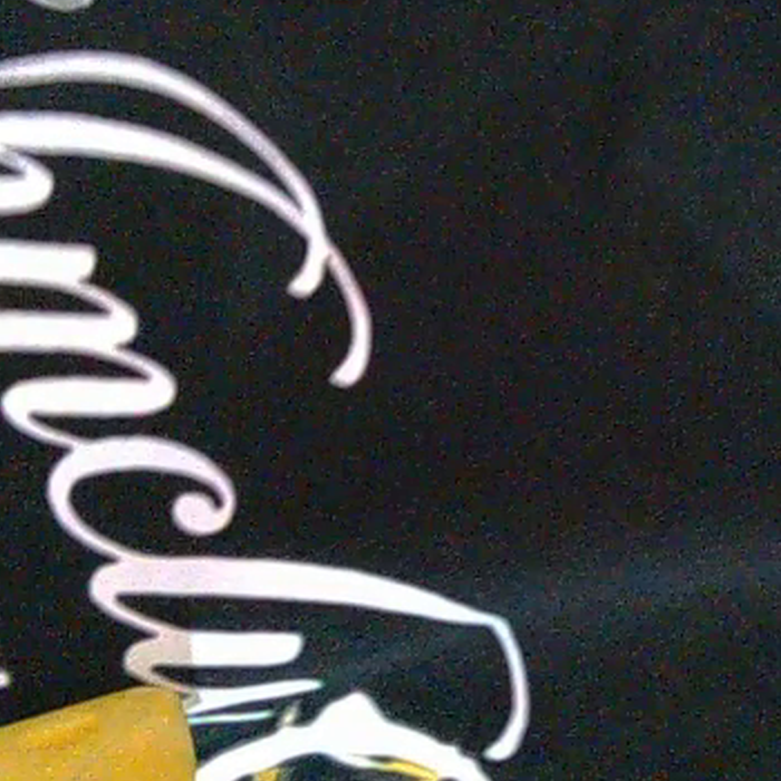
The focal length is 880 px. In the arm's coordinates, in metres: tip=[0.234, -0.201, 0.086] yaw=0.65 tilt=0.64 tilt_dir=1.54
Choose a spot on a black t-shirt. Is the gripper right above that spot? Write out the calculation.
Black t-shirt: pixel (389, 326)
Spot straight below the gripper: (383, 643)
Gap right in the image ≈ 0.003 m
Gap up in the image ≈ 0.049 m
Image right, in the arm's axes = (cos(yaw), sin(yaw)) = (cos(0.65), sin(0.65)) = (0.796, 0.605)
Image up, in the arm's axes = (-sin(yaw), cos(yaw)) = (-0.605, 0.796)
Move = gap right × image right + gap up × image up = 0.003 × (0.796, 0.605) + 0.049 × (-0.605, 0.796) = (-0.027, 0.041) m
Goal = tip + move = (0.234, -0.201) + (-0.027, 0.041) = (0.207, -0.160) m
Distance to move = √((-0.027)² + 0.041²) = 0.049 m
Lined up (within 0.02 m)? 0.049 ≥ 0.02, so no
